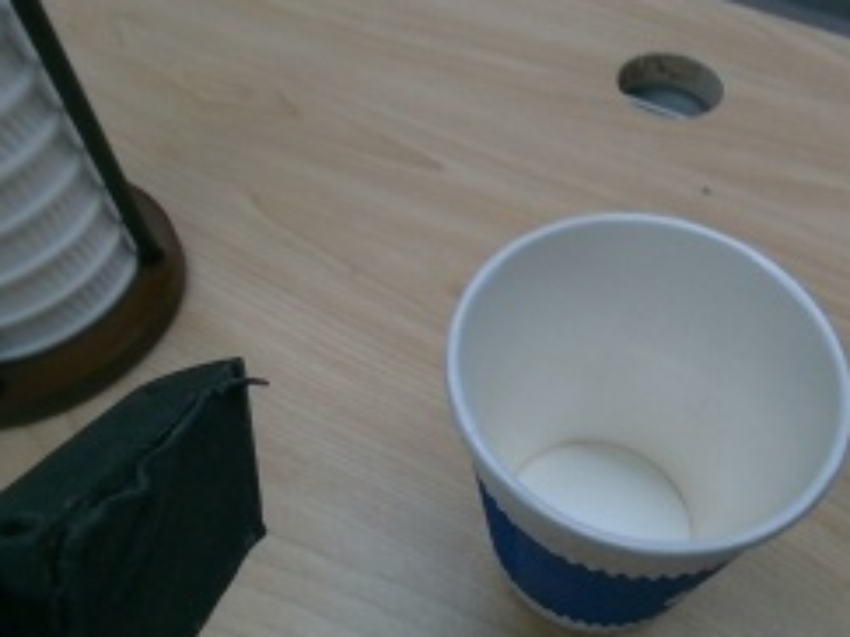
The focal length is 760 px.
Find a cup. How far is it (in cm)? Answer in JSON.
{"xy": [652, 393], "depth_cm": 21.1}
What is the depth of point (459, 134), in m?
0.326
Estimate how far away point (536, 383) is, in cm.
20.2
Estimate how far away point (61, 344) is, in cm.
23.5
